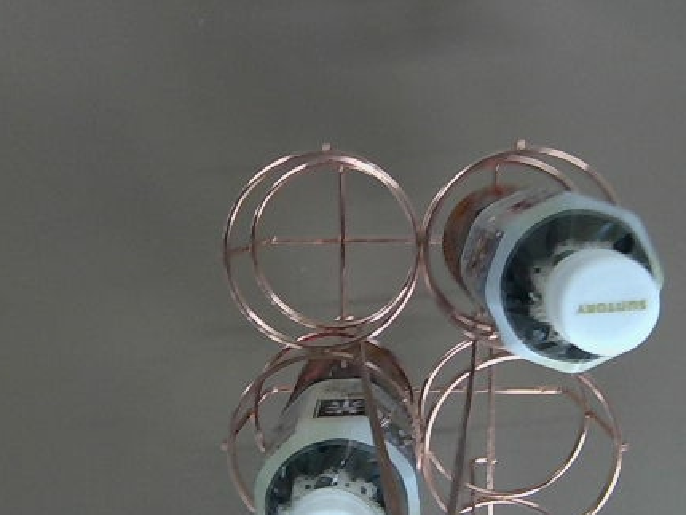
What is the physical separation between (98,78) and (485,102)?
0.873 feet

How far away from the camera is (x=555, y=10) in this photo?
0.526 m

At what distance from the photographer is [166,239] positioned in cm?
51.3

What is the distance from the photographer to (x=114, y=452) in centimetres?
51.1

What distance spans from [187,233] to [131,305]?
62mm

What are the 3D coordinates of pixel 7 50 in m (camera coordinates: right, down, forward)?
(-0.224, -0.138, 0.508)

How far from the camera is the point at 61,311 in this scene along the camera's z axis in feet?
1.671

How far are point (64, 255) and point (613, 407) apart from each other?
0.400m

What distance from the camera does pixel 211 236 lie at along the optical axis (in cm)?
51.5

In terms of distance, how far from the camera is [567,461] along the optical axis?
52.2cm

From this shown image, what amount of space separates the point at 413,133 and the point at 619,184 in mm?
153

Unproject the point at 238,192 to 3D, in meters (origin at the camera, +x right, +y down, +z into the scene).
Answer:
(-0.072, -0.045, 0.516)

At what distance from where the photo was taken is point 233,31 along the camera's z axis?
1.691 feet

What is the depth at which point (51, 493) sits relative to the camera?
0.508 m

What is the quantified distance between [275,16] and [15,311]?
0.877 ft

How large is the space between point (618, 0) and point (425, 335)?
0.275 meters

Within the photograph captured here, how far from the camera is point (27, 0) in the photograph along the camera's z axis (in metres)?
0.509

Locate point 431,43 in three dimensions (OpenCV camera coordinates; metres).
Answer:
(0.062, -0.149, 0.522)
